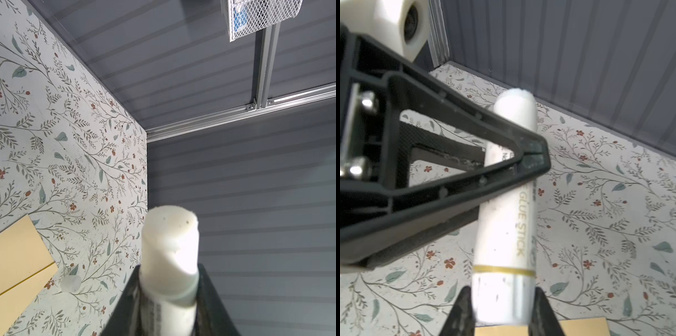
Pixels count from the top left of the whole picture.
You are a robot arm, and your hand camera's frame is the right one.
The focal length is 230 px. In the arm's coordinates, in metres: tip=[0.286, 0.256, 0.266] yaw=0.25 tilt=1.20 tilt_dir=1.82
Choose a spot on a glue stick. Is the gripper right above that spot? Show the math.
Glue stick: pixel (506, 225)
Going straight down, the gripper lands at: (500, 299)
Gap right in the image ~ 0.002 m
Gap up in the image ~ 0.017 m
Image right, in the arm's axes = (cos(yaw), sin(yaw)) = (cos(0.25), sin(0.25)) = (0.969, 0.247)
Image up, in the arm's axes = (-sin(yaw), cos(yaw)) = (-0.247, 0.969)
Move = gap right * image right + gap up * image up = 0.002 * (0.969, 0.247) + 0.017 * (-0.247, 0.969) = (-0.002, 0.017) m
New position = tip + move = (0.286, 0.256) + (-0.002, 0.017) = (0.284, 0.273) m
Length of the move = sqrt((-0.002)**2 + 0.017**2) = 0.017 m
Lined up (within 0.02 m)? 0.017 < 0.02, so yes
